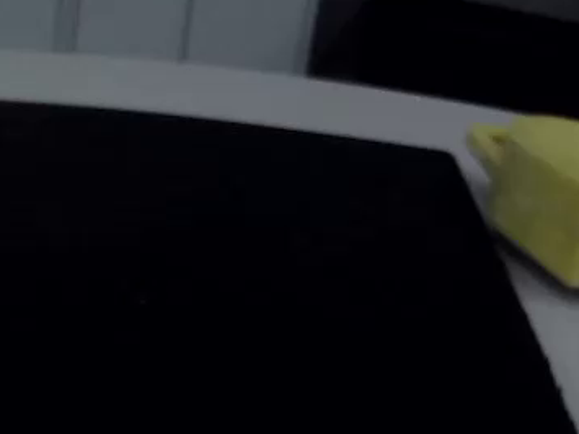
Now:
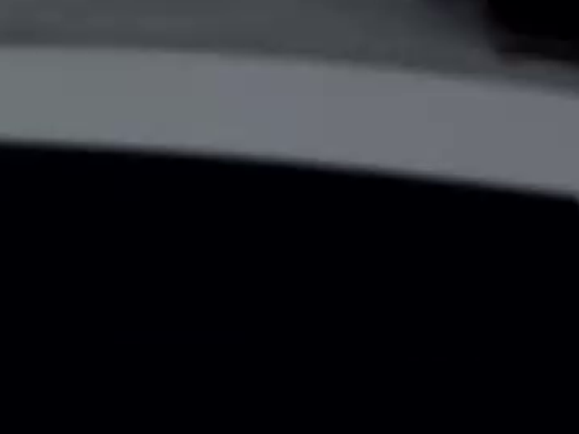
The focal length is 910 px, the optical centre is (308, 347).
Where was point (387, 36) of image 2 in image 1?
hidden
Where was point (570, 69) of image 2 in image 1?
hidden
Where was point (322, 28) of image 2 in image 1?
hidden
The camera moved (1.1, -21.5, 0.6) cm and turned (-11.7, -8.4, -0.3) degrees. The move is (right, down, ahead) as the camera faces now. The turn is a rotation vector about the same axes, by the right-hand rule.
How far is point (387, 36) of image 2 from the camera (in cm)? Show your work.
Same point in image 1: hidden, so can't triangulate
Depth ≈ 292.2 cm
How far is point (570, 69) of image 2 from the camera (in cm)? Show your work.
Same point in image 1: hidden, so can't triangulate
Depth ≈ 289.8 cm
